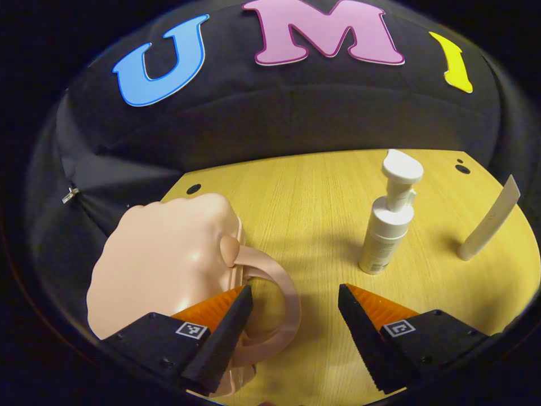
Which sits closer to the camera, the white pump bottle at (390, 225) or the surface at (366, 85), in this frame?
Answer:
white pump bottle at (390, 225)
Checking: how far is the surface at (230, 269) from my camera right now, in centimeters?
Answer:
17.6
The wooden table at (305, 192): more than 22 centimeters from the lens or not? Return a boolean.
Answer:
true
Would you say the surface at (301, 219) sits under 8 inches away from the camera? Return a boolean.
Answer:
false
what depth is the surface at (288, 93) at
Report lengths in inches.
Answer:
14.4
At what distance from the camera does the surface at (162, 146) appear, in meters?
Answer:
0.528
